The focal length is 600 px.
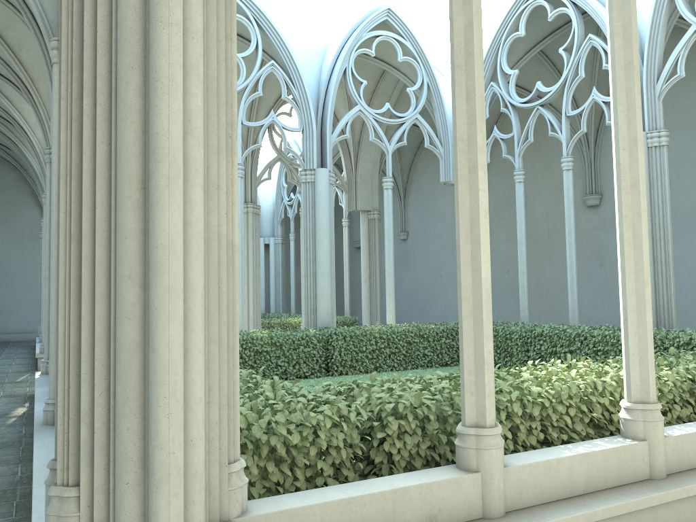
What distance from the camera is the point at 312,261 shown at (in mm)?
11940

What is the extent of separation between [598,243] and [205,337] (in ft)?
49.7

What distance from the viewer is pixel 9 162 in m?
24.9

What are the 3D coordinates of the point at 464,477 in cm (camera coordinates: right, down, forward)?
(58, 108, 301)

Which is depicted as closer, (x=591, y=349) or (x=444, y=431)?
(x=444, y=431)

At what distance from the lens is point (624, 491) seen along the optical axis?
3414mm

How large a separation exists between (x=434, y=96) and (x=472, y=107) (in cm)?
1083

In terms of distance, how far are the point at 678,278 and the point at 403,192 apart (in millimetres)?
11836

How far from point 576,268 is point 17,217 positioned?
22.7 m

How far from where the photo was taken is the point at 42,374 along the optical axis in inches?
383

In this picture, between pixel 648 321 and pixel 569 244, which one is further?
pixel 569 244

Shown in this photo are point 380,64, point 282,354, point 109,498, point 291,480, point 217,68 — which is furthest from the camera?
point 380,64

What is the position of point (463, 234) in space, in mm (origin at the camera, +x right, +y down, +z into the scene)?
(615, -142, 3196)

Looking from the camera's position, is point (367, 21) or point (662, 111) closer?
point (662, 111)

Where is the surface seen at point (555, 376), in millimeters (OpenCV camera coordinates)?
(1399, 781, 4062)

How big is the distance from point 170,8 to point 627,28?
9.73 ft

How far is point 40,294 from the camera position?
2106cm

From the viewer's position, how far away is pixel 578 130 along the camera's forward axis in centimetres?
1600

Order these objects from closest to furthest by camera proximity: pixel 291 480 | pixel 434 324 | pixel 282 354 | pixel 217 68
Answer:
pixel 217 68
pixel 291 480
pixel 282 354
pixel 434 324

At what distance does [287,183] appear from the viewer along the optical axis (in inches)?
988

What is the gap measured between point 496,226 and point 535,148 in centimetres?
279

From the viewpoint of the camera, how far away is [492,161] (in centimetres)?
1947

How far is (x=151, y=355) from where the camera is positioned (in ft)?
7.16
